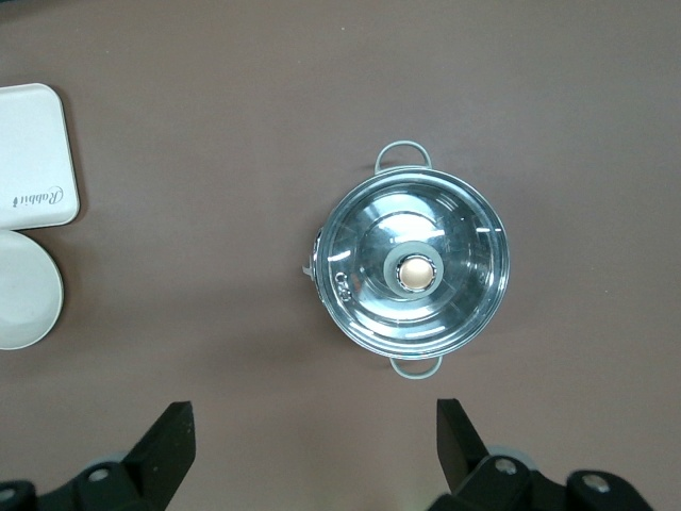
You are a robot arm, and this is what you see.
[request] Could you estimate how far point (x=391, y=103) is from the camera? No need to be exact. Answer in a sentence.
[reply] It's about 62cm away.
[request] Could you estimate how far point (x=242, y=467) is from the camera? No need to be exact. Answer in a sentence.
[reply] It's about 69cm away.
[request] Could you estimate how far point (x=333, y=197) is from the camera? No need to be exact. Answer in a sentence.
[reply] It's about 64cm away.
